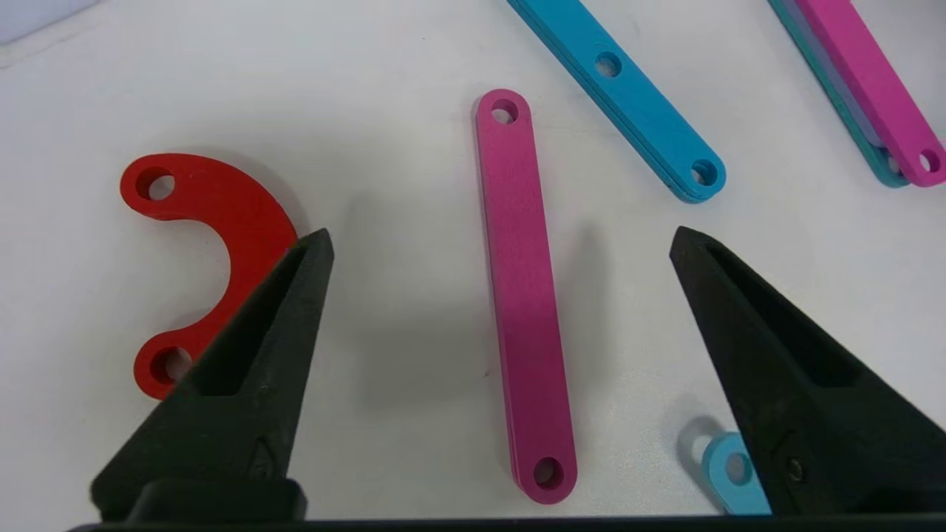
1. Tell me how wide the pink strip at pixel [520, 261] is. Tell me briefly.
Just about 19 mm.
2. Measure the pink strip at pixel [520, 261] for me, longest side. Tell me briefly.
Best guess, 129 mm.
3. please estimate depth for the pink strip at pixel [520, 261]
Tell me briefly.
Somewhere near 150 mm.
